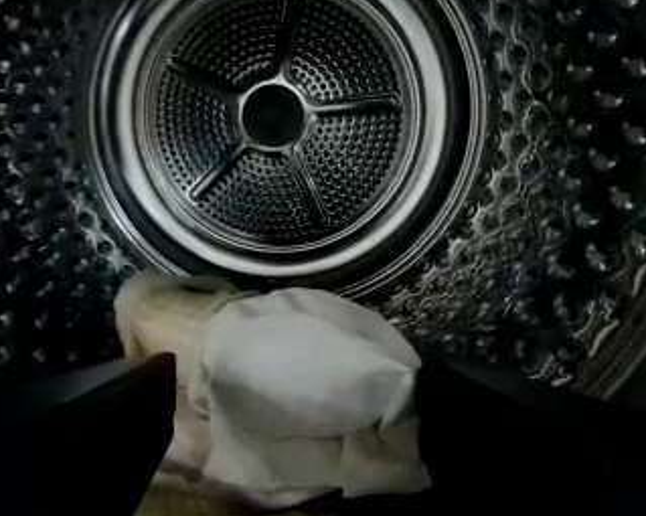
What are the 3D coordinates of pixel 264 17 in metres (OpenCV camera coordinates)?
(-0.077, -0.331, 0.339)

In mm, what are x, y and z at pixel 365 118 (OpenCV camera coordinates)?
(63, -195, 402)

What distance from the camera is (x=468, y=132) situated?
0.38m

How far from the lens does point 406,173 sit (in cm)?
42.7

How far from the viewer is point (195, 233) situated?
45.6 cm

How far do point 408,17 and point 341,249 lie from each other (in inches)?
13.57

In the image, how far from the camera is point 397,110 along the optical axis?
0.39m

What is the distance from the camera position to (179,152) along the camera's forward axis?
0.42 metres

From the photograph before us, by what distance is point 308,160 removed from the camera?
16.94 inches

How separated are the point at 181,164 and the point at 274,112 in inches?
6.55

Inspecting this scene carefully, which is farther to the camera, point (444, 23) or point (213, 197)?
point (213, 197)

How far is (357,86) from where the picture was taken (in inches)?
15.11

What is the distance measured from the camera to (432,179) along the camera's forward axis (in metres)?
0.42

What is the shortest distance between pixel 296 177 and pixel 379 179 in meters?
0.12

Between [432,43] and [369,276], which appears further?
[369,276]

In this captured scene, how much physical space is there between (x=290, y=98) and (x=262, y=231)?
0.20 metres

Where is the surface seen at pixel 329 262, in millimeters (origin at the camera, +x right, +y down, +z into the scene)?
(9, 7, 468)

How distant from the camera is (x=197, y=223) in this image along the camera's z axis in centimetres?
45.5

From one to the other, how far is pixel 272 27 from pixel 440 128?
0.28 m

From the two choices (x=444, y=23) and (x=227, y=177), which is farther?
(x=227, y=177)

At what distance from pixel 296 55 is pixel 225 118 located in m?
0.14
